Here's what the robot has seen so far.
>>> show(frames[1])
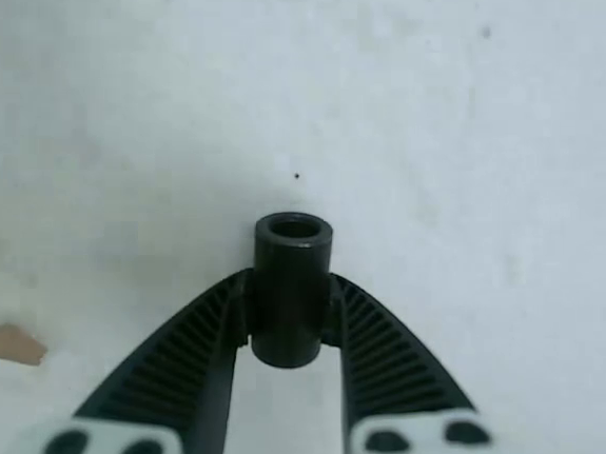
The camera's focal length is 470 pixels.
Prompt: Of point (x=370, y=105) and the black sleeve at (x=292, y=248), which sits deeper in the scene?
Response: Point (x=370, y=105)

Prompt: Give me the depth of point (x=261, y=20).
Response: Approx. 12.6 centimeters

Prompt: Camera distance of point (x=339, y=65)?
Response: Approx. 13.2 centimeters

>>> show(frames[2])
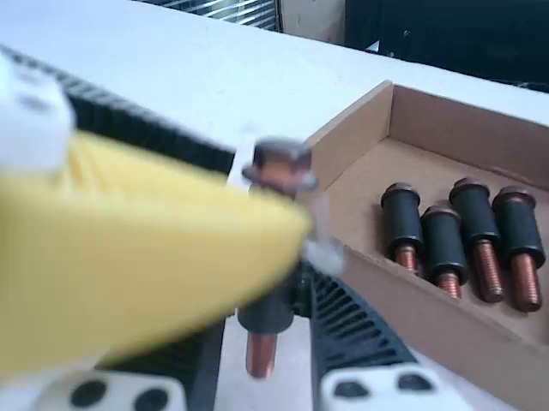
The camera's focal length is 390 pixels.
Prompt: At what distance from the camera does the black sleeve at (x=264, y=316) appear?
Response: Approx. 12.0 centimeters

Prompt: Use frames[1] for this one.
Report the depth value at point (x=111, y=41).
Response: Approx. 12.8 centimeters

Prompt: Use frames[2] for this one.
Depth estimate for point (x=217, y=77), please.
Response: Approx. 38.4 centimeters

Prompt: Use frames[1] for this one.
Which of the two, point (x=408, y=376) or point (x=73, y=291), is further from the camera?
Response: Point (x=73, y=291)

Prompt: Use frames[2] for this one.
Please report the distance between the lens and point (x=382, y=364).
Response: Approx. 8.4 centimeters

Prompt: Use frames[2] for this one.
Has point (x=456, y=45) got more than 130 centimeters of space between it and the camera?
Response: No

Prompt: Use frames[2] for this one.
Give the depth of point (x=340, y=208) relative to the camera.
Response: Approx. 23.7 centimeters

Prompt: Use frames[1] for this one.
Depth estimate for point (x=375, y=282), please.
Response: Approx. 15.5 centimeters

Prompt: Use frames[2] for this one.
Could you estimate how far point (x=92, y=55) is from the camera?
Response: Approx. 40.9 centimeters

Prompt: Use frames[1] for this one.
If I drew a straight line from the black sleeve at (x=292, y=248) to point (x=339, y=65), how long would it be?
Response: Approx. 5.4 centimeters

